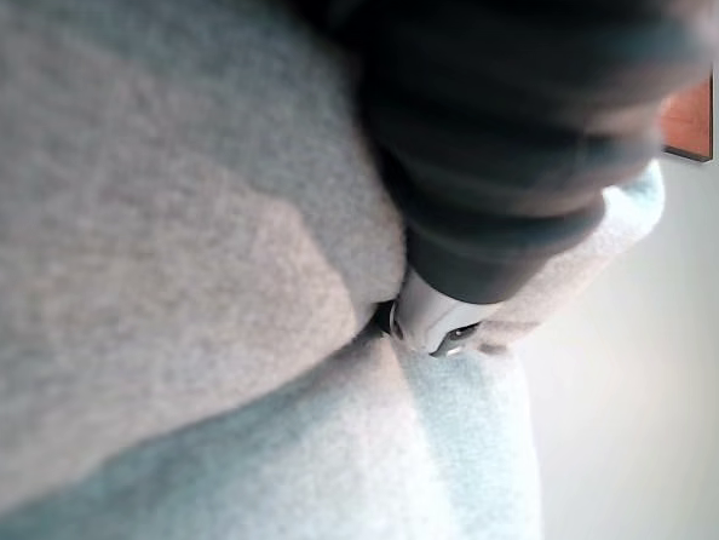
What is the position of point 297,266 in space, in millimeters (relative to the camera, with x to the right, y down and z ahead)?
(-12, -1, 70)

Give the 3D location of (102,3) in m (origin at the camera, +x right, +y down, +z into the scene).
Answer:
(-0.030, -0.031, 0.043)

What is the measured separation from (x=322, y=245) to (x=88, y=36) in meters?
0.043

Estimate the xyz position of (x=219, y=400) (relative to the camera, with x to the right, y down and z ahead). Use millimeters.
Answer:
(-27, 25, 70)

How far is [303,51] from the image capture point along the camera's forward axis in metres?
0.059

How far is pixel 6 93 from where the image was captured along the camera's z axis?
0.137 ft

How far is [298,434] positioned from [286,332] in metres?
0.024

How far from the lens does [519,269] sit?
0.236ft

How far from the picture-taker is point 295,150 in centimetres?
6.2

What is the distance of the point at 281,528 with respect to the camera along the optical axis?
71mm

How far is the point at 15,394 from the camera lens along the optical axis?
50 mm

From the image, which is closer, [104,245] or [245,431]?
[104,245]

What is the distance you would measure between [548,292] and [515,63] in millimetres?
62

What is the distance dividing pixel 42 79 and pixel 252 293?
40 millimetres

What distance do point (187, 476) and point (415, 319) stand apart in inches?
2.15

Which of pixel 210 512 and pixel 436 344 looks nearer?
pixel 210 512

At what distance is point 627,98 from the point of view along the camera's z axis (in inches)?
2.02

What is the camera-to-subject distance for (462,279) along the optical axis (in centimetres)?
7.1

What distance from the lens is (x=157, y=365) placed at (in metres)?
0.061

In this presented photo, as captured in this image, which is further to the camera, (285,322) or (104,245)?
(285,322)

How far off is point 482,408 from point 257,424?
0.215 feet
